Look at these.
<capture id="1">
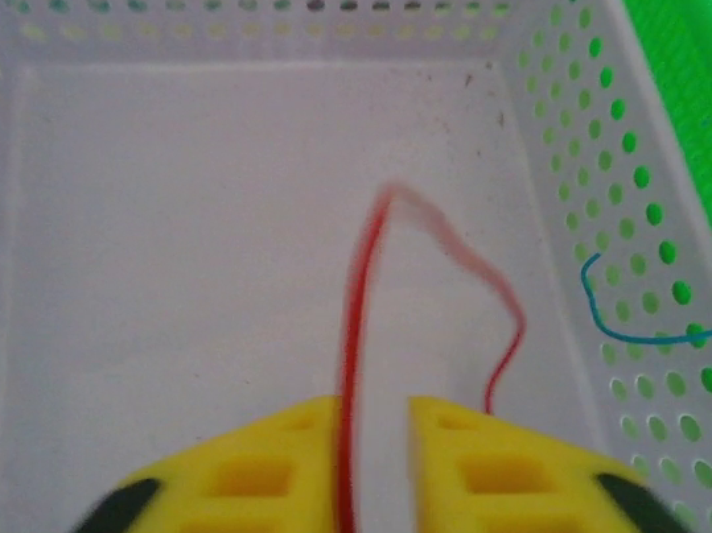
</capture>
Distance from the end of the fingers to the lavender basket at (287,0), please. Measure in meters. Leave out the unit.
0.191
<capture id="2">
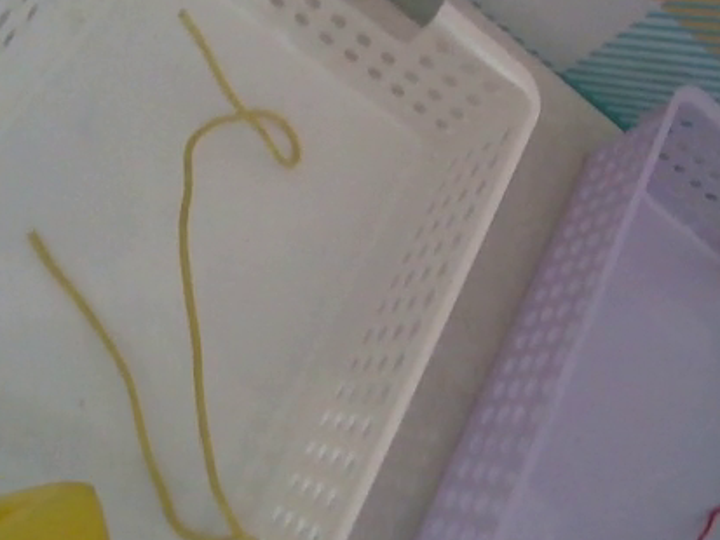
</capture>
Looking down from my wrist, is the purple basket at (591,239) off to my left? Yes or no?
No
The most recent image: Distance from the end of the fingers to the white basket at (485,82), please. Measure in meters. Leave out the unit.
0.259
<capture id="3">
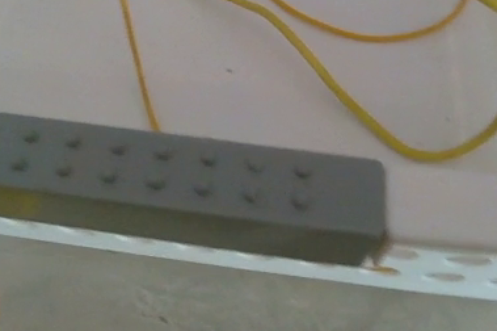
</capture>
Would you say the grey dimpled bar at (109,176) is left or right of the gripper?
left
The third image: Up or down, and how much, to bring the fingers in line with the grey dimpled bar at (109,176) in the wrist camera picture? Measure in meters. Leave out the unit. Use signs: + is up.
+0.033
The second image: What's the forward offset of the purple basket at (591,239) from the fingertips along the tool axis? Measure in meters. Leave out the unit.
0.259
